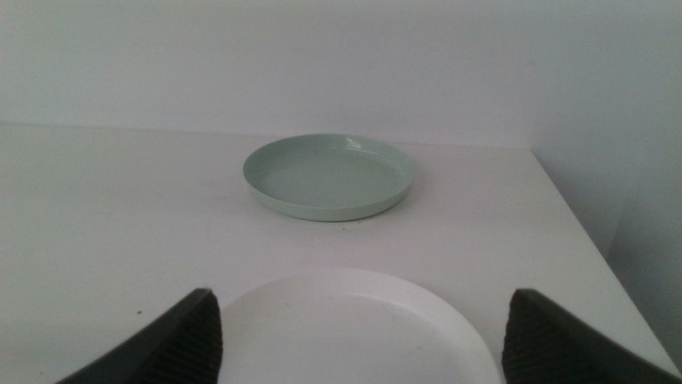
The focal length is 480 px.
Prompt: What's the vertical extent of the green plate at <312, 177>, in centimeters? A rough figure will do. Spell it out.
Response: two centimetres

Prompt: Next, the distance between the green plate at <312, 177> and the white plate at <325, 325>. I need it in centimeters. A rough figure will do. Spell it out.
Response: twenty-three centimetres

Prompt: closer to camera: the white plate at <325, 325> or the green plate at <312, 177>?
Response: the white plate

